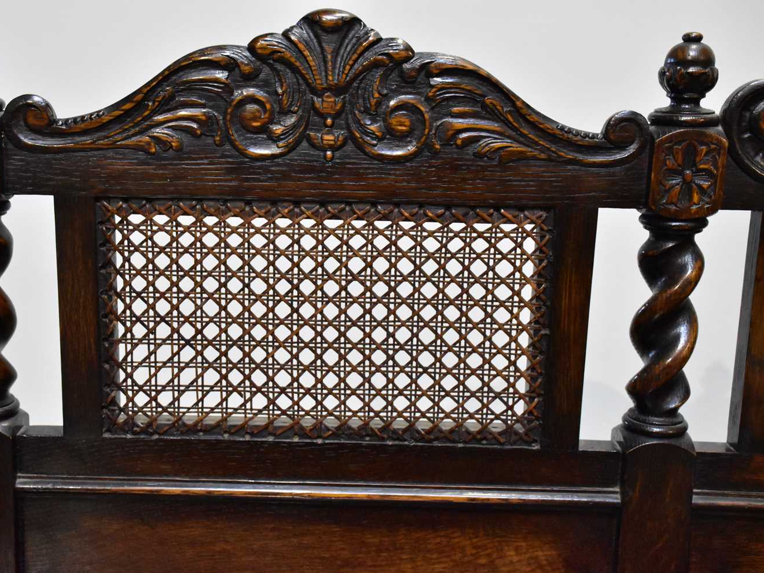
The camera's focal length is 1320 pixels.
The rectangular cane insert sits 80 centimeters from the camera.
Between the ball finial at column 687, row 83 and the rectangular cane insert at column 323, row 321, the distance is 25 centimeters.
Pixel column 341, row 496 lies at roughly 80 centimeters from the camera.
